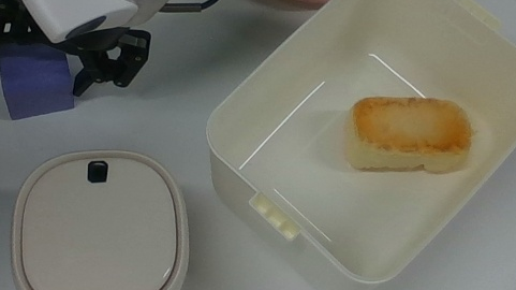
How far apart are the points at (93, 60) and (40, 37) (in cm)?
5.4
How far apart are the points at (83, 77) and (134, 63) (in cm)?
7.0
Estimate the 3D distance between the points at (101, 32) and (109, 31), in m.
0.007
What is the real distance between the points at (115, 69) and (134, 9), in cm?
16.5
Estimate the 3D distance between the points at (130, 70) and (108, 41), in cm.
7.6
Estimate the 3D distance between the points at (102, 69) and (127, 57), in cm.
3.3
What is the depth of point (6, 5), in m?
0.772
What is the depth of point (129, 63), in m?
0.829
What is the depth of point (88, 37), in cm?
75.3
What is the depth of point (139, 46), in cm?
81.8
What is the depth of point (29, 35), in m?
0.799
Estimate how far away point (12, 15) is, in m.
0.817
